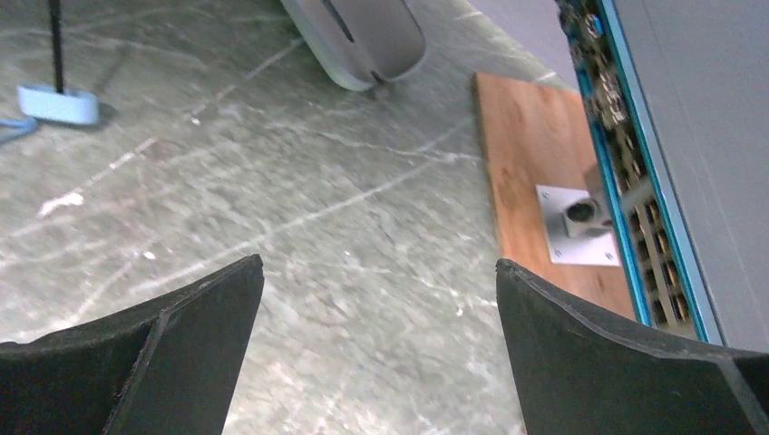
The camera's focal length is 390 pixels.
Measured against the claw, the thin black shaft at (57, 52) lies left.
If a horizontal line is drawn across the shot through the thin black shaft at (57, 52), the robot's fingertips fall below it.
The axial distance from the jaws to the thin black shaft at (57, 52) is 0.254 m.
